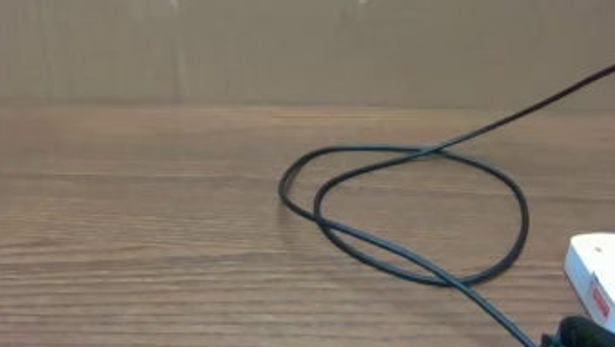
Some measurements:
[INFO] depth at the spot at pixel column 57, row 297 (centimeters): 37
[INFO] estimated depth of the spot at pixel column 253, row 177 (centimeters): 50
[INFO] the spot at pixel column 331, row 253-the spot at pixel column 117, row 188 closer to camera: spot at pixel column 331, row 253
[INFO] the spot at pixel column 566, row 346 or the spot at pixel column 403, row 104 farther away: spot at pixel column 403, row 104
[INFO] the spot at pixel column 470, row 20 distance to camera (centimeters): 59
